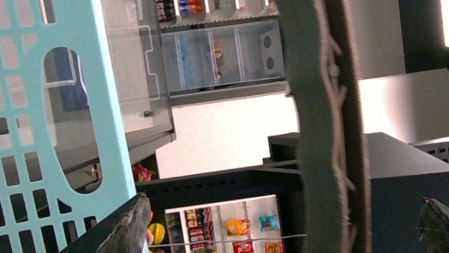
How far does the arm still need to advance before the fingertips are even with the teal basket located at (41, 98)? roughly 14.6 centimeters
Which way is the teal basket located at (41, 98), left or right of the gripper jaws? left
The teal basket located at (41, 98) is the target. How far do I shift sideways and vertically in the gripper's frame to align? left: 16.1 centimeters and down: 2.8 centimeters
